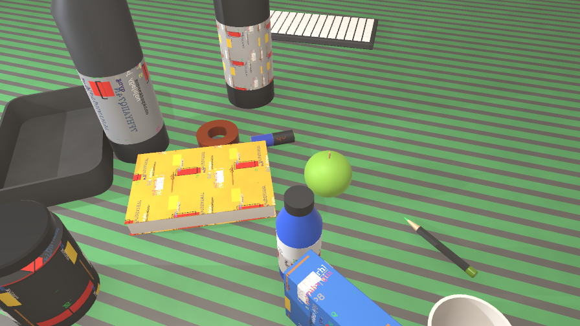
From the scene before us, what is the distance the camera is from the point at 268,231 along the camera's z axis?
51.2 cm

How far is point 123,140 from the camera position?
0.577m

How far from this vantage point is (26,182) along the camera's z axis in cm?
58.1

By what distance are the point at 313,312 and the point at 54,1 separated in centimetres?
44.9

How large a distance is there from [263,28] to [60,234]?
0.413 meters

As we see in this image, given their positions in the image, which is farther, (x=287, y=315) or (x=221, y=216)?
(x=221, y=216)

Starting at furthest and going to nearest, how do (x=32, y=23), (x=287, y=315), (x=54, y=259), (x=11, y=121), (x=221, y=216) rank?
(x=32, y=23) → (x=11, y=121) → (x=221, y=216) → (x=287, y=315) → (x=54, y=259)

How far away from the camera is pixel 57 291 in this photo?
38.5cm

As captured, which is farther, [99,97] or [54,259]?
[99,97]

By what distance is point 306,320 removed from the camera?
0.389 meters

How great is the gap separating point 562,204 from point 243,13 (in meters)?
0.530

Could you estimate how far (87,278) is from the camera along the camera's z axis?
0.424 meters

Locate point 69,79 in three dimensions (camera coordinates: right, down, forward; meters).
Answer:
(-0.448, -0.169, 0.791)

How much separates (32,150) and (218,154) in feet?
1.032

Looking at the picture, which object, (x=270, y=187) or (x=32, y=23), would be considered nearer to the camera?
(x=270, y=187)

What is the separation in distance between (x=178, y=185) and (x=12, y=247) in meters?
0.218

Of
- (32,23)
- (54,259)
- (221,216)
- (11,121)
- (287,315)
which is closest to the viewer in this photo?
(54,259)

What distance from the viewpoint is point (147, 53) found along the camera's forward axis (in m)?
0.864

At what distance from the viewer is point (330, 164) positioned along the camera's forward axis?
1.691 feet

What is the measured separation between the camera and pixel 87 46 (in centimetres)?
47.2

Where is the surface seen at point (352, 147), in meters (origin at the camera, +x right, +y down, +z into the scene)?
(0.101, -0.026, 0.629)

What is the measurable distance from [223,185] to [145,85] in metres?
0.180

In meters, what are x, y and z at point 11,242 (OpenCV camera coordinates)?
(-0.252, 0.072, 0.353)
